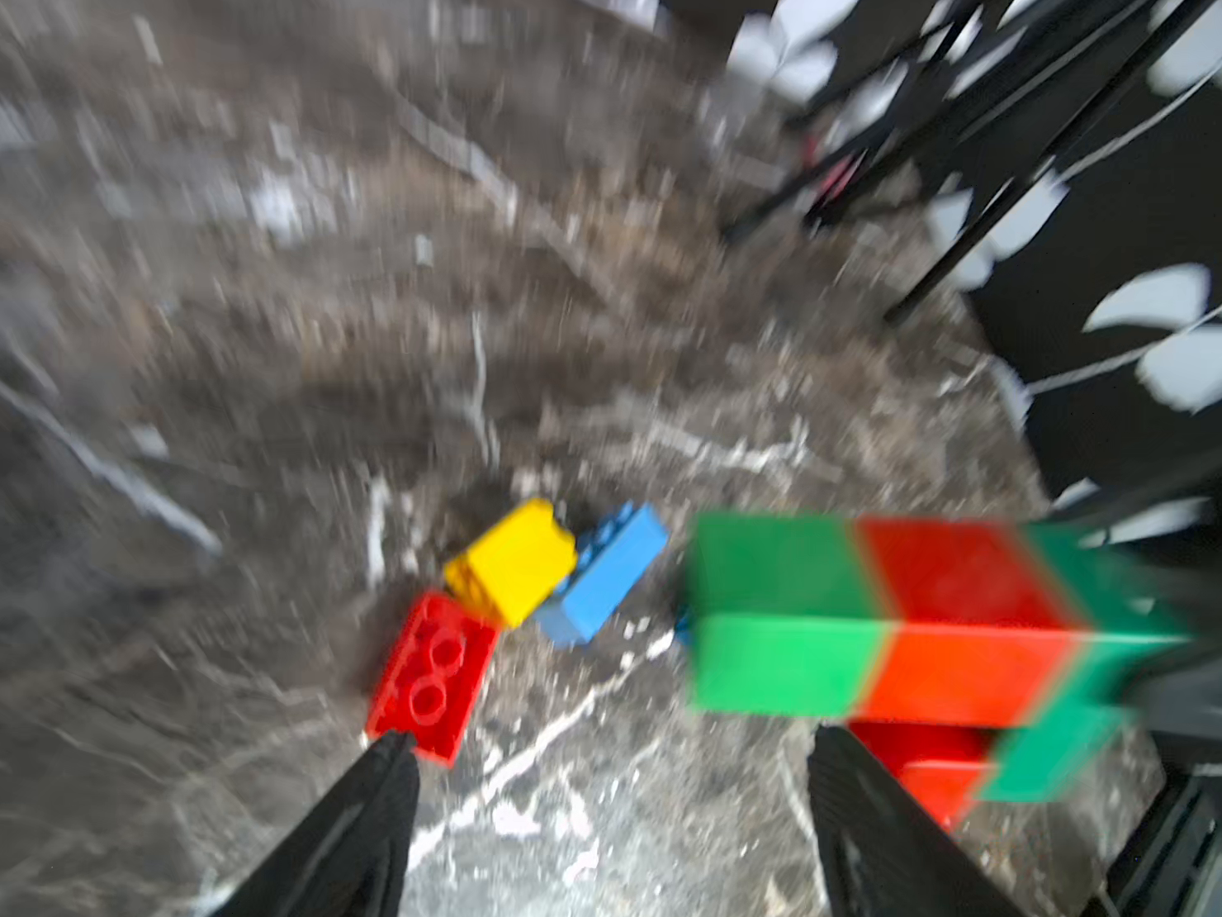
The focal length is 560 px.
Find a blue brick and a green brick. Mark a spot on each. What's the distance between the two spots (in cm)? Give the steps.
Blue brick: pixel (627, 539), depth ≈ 25.4 cm
Green brick: pixel (793, 629), depth ≈ 11.4 cm
Gap in the image plane ≈ 2.9 cm
Depth gap = 25.4 - 11.4 = 14.0 cm
Distance = sqrt(gap in the image plane^2 + depth gap^2) = sqrt(2.9^2 + 14.0^2) = 14.3 cm
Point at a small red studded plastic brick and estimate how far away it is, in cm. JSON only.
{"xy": [434, 673], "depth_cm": 20.5}
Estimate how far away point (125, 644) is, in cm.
17.6
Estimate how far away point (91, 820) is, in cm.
16.1
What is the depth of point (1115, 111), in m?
0.599
